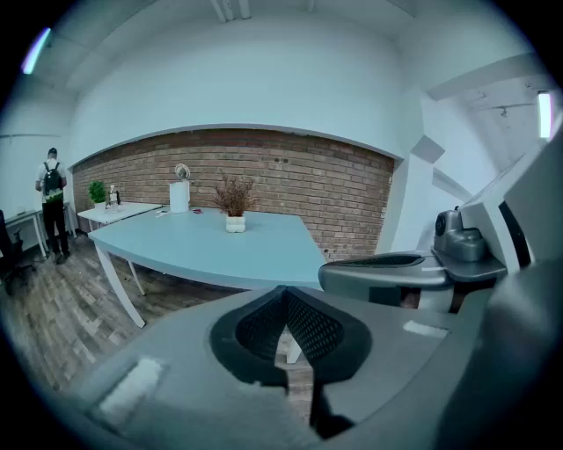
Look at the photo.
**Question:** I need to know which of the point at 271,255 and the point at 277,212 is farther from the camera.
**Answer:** The point at 277,212 sits farther back.

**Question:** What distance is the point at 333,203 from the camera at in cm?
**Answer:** Around 107.1 cm.

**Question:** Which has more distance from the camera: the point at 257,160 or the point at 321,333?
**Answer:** The point at 257,160 is more distant.

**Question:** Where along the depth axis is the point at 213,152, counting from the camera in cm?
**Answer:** It's roughly 92.3 cm from the lens.

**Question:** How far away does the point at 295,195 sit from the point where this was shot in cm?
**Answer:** 104.5 cm or so.

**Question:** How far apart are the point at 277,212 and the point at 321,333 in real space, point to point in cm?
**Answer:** Around 102.7 cm.

